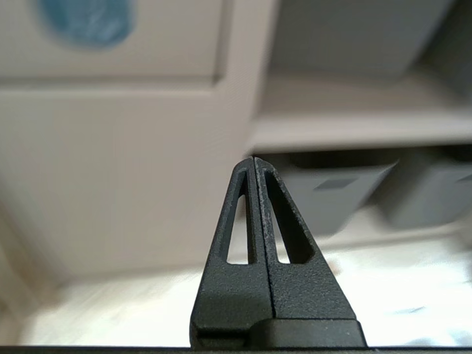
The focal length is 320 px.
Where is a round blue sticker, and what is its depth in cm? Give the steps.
Location: (83, 19)
Endpoints: (44, 24), (133, 24)
Size in pixels = 133 - 44 = 89 px
Real size ≈ 9.5 cm
Distance from the camera = focal length × real size / size in pixels = 320 × 9.5 / 89 = 34.2 cm
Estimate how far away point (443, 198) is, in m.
0.826
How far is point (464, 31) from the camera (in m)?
0.640
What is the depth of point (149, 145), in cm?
49.6
